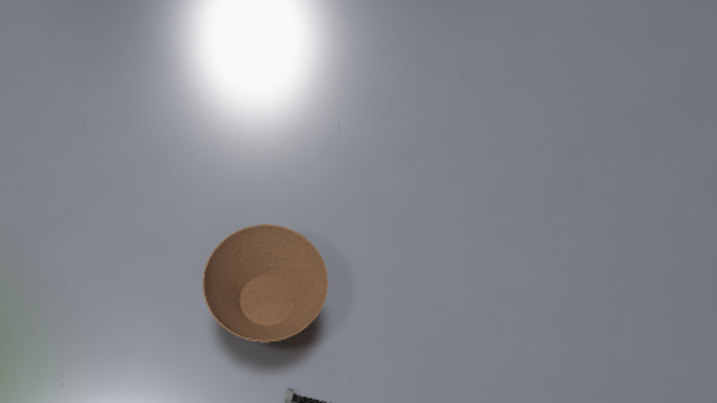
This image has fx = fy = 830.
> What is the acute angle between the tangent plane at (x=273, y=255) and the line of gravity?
34°.
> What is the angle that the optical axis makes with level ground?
63°.
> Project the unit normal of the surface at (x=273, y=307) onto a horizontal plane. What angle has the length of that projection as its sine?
0°.
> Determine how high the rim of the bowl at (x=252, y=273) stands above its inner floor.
6 cm.
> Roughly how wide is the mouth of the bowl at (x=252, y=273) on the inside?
13 cm.
